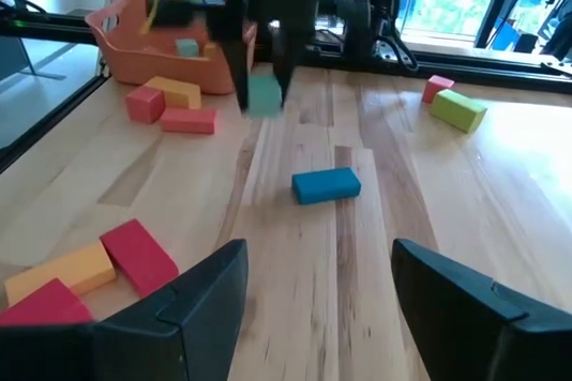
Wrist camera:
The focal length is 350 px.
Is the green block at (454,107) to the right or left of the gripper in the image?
Right
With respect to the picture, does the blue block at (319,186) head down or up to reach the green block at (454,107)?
Up
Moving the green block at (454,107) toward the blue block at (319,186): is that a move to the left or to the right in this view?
Left
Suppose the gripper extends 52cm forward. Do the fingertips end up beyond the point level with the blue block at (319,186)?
Yes
